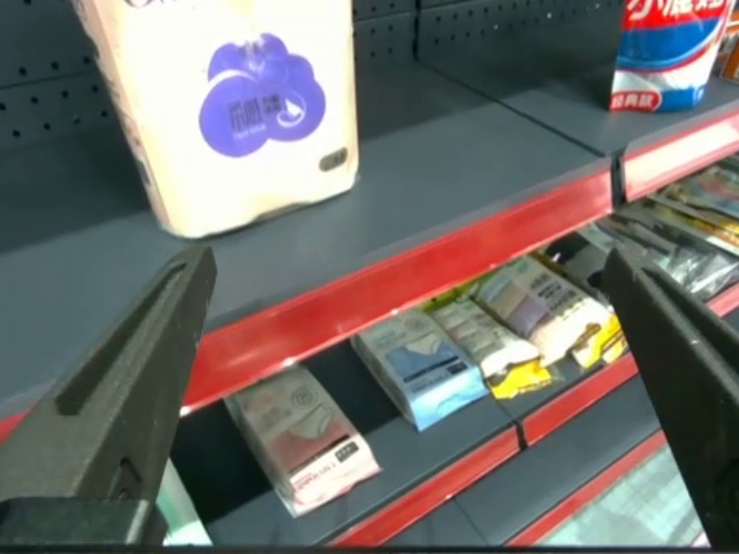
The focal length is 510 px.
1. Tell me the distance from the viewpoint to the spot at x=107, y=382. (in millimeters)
The spot at x=107, y=382 sits about 88 millimeters away.
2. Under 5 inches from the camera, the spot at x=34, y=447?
Yes.
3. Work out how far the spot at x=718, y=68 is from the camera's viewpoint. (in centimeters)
Maybe 56.0 centimeters.
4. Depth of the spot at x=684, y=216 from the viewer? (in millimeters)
That's 1011 millimeters.
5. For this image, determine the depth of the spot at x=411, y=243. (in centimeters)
Around 35.6 centimeters.
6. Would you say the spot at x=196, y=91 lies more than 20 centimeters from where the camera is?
Yes.
